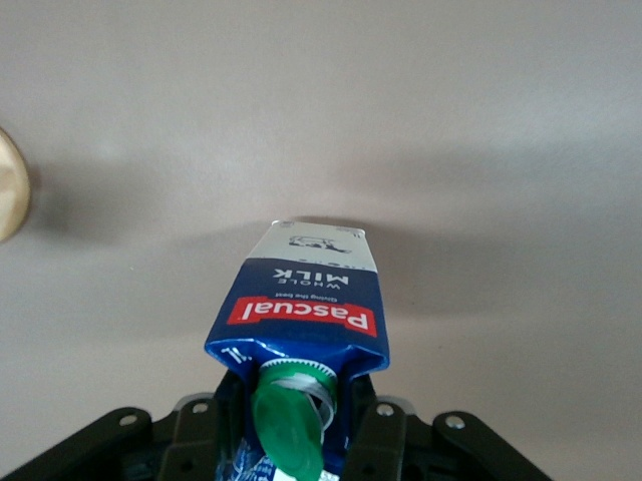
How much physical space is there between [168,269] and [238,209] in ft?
0.29

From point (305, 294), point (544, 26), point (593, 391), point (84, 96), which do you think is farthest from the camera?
point (593, 391)

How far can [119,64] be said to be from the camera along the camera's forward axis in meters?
0.33

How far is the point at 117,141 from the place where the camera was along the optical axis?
34.5 centimetres

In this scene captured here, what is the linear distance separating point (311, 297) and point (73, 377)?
1.168ft

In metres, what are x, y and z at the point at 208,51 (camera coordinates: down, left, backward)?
(-0.165, 0.099, -0.329)

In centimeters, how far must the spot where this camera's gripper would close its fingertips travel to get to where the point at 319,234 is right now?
10.6

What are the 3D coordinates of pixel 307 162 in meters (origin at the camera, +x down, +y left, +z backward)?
(-0.072, 0.015, -0.342)

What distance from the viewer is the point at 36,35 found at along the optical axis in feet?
1.09

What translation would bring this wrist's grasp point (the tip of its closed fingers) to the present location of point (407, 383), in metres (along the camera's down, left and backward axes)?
(0.072, -0.092, -0.212)

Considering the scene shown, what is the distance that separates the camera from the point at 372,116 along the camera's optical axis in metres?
0.33

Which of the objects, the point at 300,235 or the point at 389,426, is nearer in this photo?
the point at 389,426

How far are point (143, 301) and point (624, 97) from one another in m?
0.46

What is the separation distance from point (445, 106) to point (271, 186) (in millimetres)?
165

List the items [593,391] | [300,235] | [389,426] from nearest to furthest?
[389,426] < [300,235] < [593,391]

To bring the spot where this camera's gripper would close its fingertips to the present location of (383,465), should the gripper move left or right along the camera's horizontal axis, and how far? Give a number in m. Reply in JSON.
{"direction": "right", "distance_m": 0.024}

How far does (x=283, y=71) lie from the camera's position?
32.9 cm

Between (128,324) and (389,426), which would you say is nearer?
(389,426)

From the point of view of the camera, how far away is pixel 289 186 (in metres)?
0.35

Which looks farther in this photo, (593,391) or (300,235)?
(593,391)

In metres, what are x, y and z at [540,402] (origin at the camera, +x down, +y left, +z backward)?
(0.153, -0.210, -0.375)

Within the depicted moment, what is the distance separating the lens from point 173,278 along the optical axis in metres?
0.37

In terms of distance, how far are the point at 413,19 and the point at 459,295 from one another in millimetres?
242

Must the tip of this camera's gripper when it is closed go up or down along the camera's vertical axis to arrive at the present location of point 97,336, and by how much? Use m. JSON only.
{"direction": "down", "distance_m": 0.028}

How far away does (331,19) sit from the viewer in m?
0.32

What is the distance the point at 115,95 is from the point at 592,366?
1.650 ft

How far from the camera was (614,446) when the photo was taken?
1.247 feet
